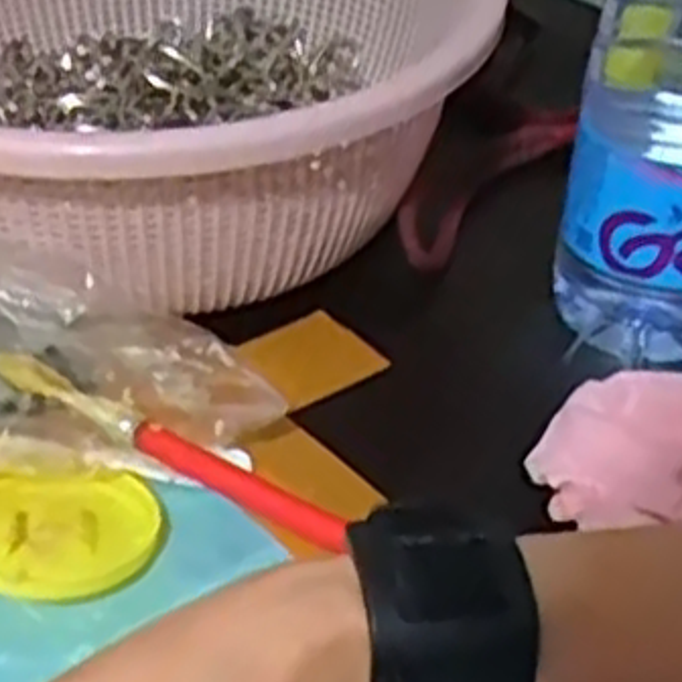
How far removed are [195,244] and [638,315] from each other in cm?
16.4

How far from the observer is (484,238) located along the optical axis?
0.593 metres

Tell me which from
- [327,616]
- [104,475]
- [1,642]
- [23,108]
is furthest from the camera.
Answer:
[23,108]

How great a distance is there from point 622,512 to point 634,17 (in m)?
0.167

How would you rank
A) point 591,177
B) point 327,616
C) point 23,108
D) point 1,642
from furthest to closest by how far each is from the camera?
point 23,108 → point 591,177 → point 1,642 → point 327,616

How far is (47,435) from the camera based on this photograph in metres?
0.408

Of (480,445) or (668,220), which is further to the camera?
(480,445)

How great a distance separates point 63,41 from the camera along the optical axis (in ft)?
2.038

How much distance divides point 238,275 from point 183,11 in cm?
22.4

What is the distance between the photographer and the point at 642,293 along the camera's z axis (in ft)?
1.518

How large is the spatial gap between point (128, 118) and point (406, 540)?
346 mm

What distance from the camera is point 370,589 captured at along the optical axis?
0.841 ft

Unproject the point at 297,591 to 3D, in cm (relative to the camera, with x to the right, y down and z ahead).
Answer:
(-0.9, 5.1, 25.5)

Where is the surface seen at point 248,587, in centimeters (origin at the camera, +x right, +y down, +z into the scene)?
(-1.9, 5.1, 25.8)

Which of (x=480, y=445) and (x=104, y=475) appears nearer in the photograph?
(x=104, y=475)

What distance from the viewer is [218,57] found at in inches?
23.92

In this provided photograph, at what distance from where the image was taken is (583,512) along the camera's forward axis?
1.280 ft

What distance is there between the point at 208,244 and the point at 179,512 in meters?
0.096

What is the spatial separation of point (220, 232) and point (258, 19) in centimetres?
22.1

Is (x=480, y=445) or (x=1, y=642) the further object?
(x=480, y=445)

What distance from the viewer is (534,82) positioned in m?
0.725

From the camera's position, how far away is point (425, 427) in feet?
1.858

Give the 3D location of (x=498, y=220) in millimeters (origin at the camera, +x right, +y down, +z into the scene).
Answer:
(72, -55, 587)
